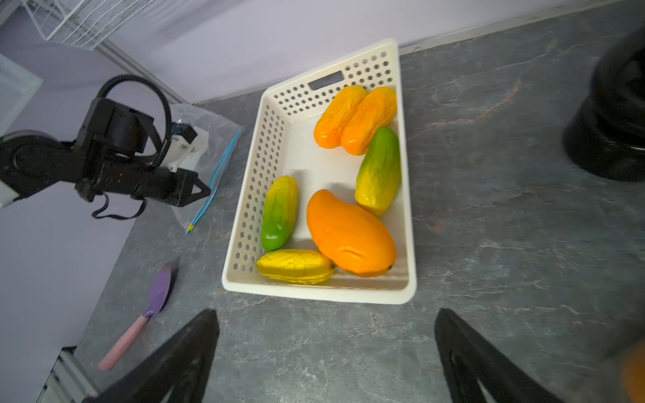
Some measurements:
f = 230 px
1. In this image, is the mango at pixel <350, 234> narrower than 10 centimeters?
yes
2. What is the true length of the mango at pixel <350, 234>, not its size in pixels? Report lengths in centimetres.
13.5 centimeters
3. Distance of the mango at pixel <350, 234> from the lens? Report lengths in centimetres.
27.1 centimeters
4. In the actual world, the mango at pixel <350, 234> is how far from the white basket at pixel <314, 296>? Report lengths in centimetres.
7.7 centimeters
